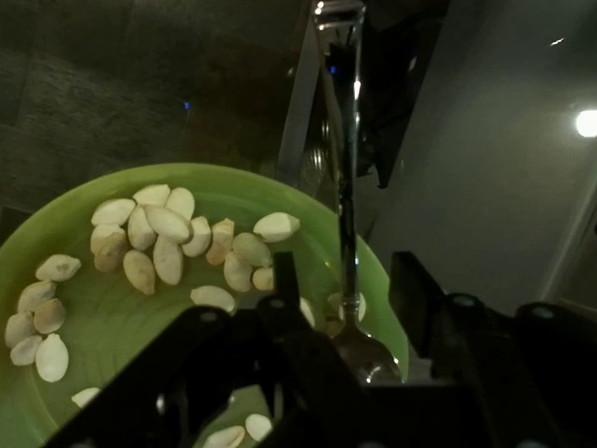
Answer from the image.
What's the depth of the metal spoon seen at (347, 211) in this frame, in mm? A rough figure will do. approx. 174 millimeters
How far is the green plate seen at (111, 330) away from the metal spoon seen at (347, 211), in mm? A rough figure will do. approx. 115 millimeters
What distance separates the point at (501, 80) from the camera, in mm? A rough figure will do. approx. 203 millimeters
camera to the green plate seen at (111, 330) distance pls
In mm, please. A rough figure will do. approx. 195 millimeters
I'd like the distance from the camera to the point at (483, 333). In mm, please. A rough figure will do. approx. 107 millimeters
How far would I have to move to get from the point at (546, 81) to the point at (316, 338) in a straight line, in mm? A rough figure will do. approx. 168 millimeters
please estimate depth for the point at (316, 338)
In mm, please. A rough figure will do. approx. 103 millimeters
What's the camera-distance offset of the point at (564, 176) beyond the point at (208, 195), in mm? A rough figure will do. approx. 31 millimeters
